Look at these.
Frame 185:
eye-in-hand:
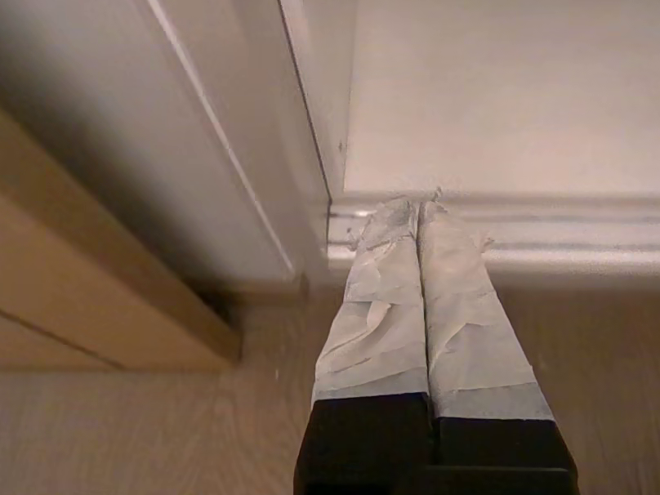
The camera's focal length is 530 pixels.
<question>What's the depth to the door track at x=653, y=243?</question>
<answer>Around 0.640 m.</answer>
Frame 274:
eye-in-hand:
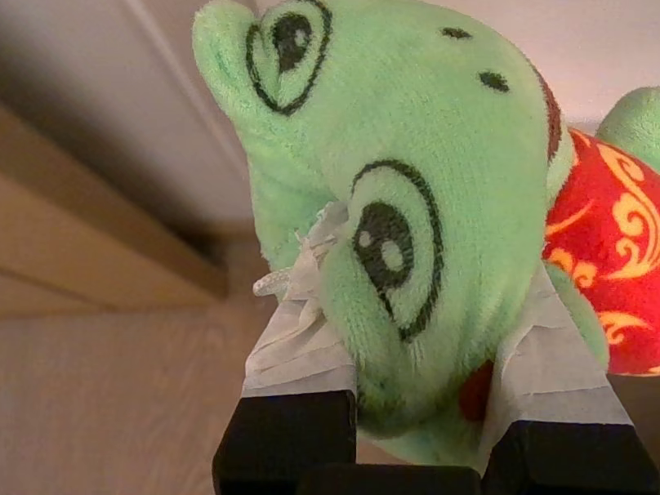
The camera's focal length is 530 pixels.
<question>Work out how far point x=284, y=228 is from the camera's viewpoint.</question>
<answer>Around 0.141 m.</answer>
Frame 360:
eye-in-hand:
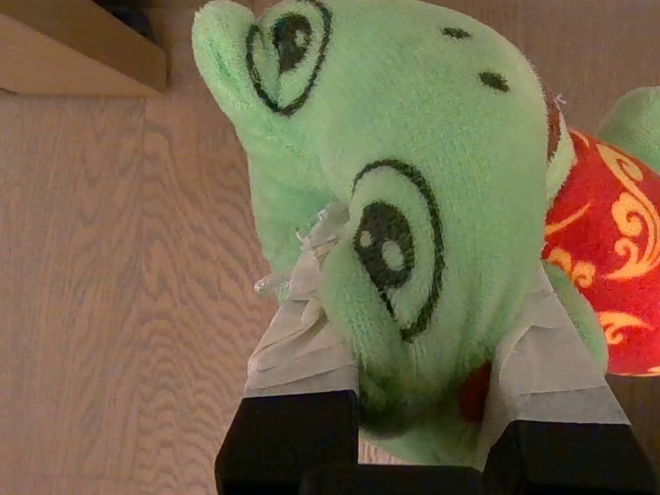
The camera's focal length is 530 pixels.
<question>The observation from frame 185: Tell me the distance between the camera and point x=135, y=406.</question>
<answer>Around 0.711 m.</answer>
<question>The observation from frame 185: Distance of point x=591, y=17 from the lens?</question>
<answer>Around 0.789 m.</answer>
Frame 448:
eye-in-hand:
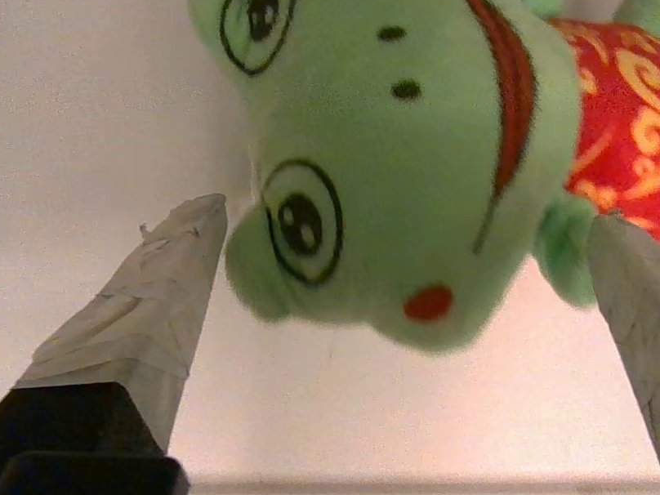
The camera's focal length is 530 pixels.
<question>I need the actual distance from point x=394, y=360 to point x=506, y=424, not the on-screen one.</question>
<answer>Around 0.052 m.</answer>
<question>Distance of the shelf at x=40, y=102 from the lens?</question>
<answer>Around 0.192 m.</answer>
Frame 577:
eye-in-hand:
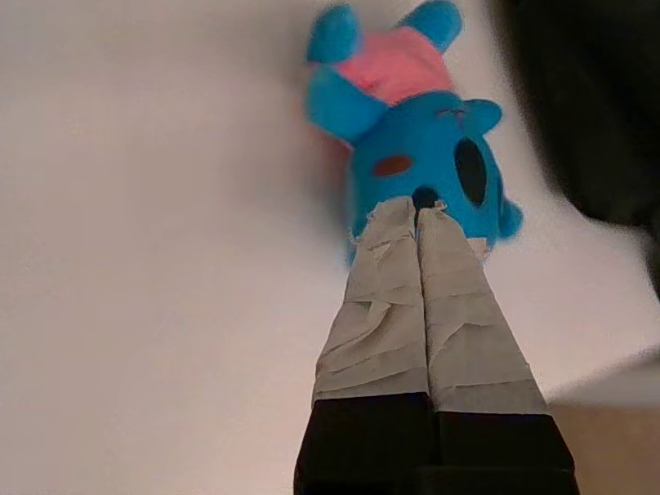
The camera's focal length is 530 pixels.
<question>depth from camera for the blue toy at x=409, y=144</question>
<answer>Around 0.284 m.</answer>
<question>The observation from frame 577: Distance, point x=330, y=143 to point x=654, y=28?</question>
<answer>Around 0.251 m.</answer>
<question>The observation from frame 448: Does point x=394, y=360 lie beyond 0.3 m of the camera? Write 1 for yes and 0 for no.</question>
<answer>0</answer>
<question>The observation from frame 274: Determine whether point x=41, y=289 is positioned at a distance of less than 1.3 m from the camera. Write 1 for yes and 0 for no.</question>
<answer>1</answer>
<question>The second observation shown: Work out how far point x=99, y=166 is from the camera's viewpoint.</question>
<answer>Around 0.563 m.</answer>
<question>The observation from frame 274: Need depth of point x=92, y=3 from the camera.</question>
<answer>Around 0.346 m.</answer>
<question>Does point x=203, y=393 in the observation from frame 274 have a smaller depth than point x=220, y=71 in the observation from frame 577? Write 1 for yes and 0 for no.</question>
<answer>0</answer>
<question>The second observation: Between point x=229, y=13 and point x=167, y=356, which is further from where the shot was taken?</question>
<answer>Point x=167, y=356.</answer>
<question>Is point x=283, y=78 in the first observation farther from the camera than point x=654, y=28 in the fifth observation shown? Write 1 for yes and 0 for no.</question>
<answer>1</answer>
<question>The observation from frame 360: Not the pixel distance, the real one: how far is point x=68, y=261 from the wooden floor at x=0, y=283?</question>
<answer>Around 0.082 m.</answer>
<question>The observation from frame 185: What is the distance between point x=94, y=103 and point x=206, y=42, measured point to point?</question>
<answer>Around 0.106 m.</answer>
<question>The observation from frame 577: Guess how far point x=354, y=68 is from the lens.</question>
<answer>Around 0.311 m.</answer>
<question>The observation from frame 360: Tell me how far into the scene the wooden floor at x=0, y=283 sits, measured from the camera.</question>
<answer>Around 0.590 m.</answer>
